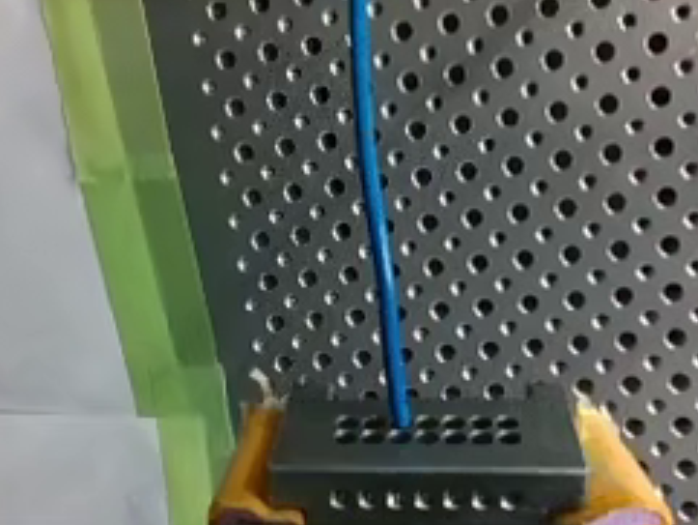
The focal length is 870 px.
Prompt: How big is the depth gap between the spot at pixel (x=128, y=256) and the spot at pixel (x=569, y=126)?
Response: 7.3 cm.

